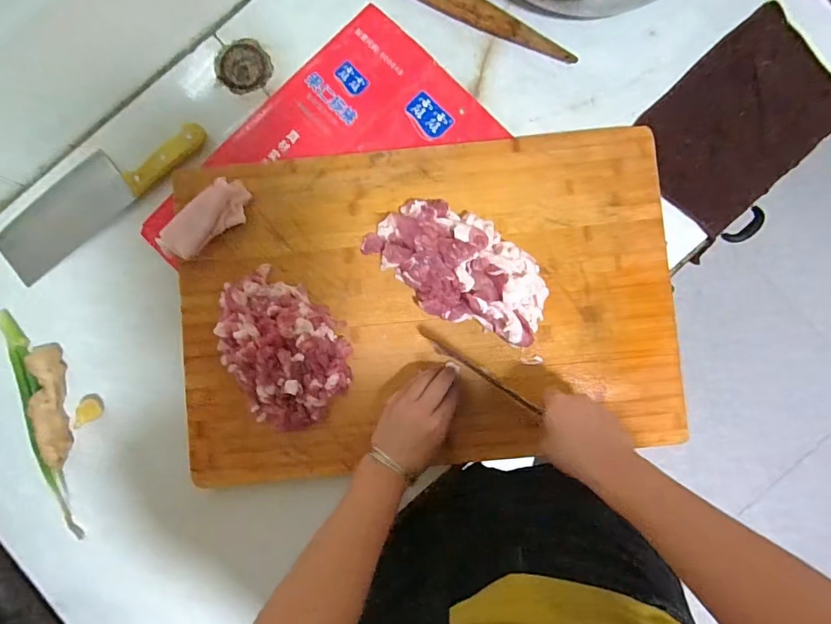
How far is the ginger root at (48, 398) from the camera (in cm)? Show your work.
Edge pixels: (44, 344), (55, 470)
Actual span ≈ 15.0 cm
Span in the image = √((55 - 44)² + (470 - 344)²) = 126 px
Focal length ≈ 470 px
Distance = focal length · actual span / span in the image = 470 · 15.0 / 126 = 56.0 cm
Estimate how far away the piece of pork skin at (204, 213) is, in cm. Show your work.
Edge pixels: (164, 253), (245, 186)
Actual span ≈ 12.0 cm
Span in the image = √((245 - 164)² + (253 - 186)²) = 105 px
Distance = focal length · actual span / span in the image = 470 · 12.0 / 105 = 53.7 cm
